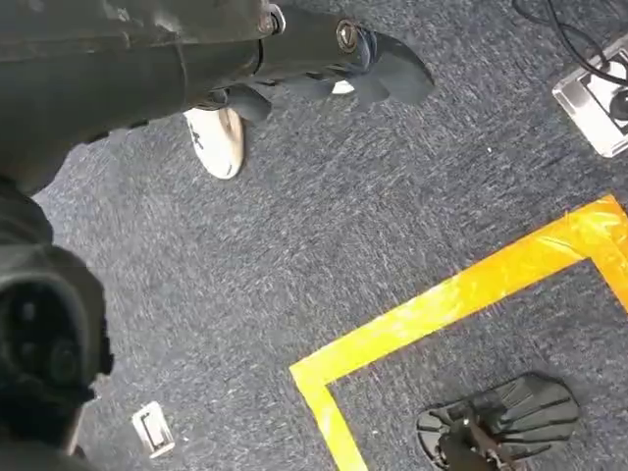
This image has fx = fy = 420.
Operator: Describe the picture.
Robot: A dark robotic arm and hand extend over a grey-blue carpet marked with yellow-orange tape, with a light-coloured shoe, a black ribbed foot-like object and a metal floor fitting with a black cable also in view.
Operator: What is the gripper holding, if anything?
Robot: Nothing
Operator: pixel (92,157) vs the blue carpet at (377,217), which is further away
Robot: Pixel (92,157) is further.
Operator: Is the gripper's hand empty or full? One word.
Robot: Empty
